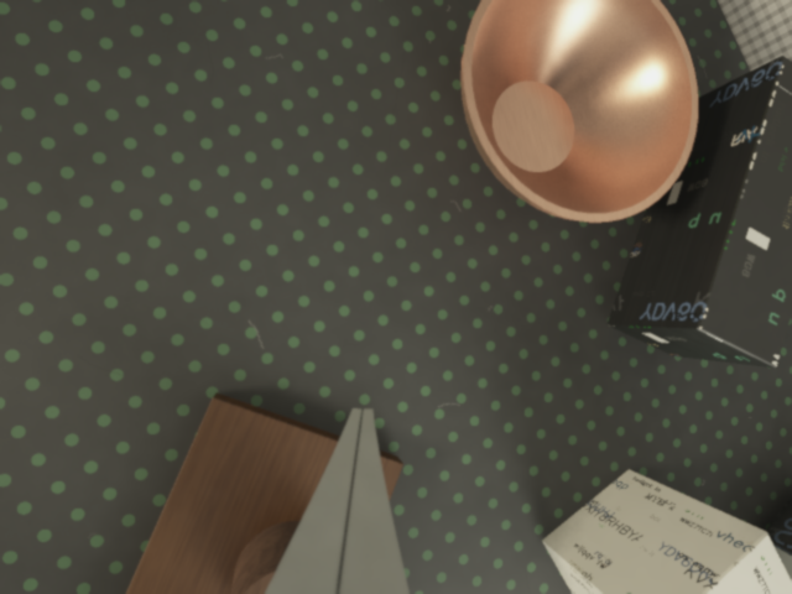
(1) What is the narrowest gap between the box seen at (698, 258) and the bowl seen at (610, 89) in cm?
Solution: 2.5 cm
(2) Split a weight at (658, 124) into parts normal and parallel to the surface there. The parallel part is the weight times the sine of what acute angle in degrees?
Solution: 60°
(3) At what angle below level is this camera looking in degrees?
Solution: 76°
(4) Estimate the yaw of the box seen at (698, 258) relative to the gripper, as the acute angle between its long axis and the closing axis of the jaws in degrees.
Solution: 68°
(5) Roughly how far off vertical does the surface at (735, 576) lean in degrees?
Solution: 89°
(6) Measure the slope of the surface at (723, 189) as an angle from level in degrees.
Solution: 90°
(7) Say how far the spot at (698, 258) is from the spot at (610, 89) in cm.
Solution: 11.3 cm
